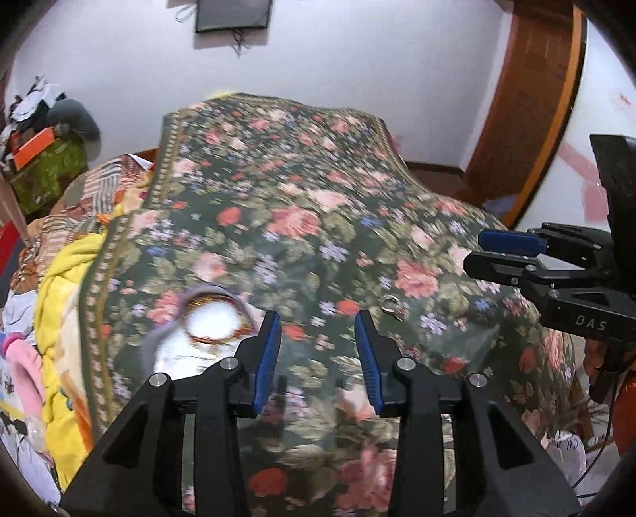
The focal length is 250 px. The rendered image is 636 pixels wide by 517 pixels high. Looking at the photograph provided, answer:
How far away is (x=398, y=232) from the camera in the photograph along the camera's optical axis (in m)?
0.296

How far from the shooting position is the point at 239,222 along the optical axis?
26.8 centimetres

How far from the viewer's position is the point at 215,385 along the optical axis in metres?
0.064

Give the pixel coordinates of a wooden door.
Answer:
(528, 100)

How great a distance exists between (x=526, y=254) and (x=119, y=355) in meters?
0.359

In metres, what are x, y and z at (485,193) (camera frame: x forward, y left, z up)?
(1.696, -1.439, 0.541)

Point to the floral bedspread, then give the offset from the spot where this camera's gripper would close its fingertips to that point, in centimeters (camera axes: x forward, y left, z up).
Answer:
(302,223), offset (14.5, 1.8, 7.2)

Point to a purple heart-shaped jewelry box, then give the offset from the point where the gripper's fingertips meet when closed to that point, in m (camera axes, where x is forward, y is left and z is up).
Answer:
[187,342], offset (0.030, 0.101, -0.032)

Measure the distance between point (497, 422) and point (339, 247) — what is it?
229 mm

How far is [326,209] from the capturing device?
307 mm

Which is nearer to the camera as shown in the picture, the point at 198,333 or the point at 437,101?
the point at 198,333

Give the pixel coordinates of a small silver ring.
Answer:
[391, 305]

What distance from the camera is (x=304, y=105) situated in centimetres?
72.3

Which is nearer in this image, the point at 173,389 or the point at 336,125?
the point at 173,389

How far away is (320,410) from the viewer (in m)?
0.163

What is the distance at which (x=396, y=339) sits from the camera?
218mm

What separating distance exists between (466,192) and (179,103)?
2313 mm

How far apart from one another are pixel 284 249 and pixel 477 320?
21.8 centimetres

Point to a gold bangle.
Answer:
[214,324]

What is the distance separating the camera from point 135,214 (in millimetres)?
277

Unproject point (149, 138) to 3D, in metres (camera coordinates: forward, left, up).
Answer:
(1.111, 1.048, 0.725)

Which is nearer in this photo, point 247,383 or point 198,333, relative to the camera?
point 247,383
